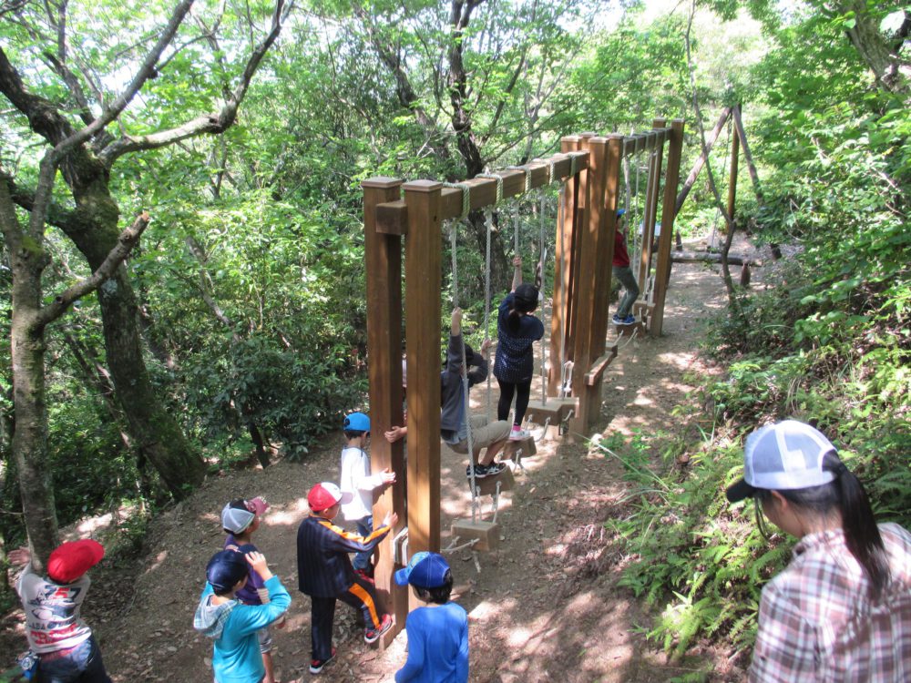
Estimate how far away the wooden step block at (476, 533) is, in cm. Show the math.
Edges: (451, 533), (499, 537)
True size ~ 32.4 cm
Size in pixels = sqrt((499 - 451)**2 + (537 - 533)**2) = 48 px
Focal length ~ 610 px
Distance from the camera = focal length * true size / size in pixels = 610 * 32.4 / 48 = 411.8 cm
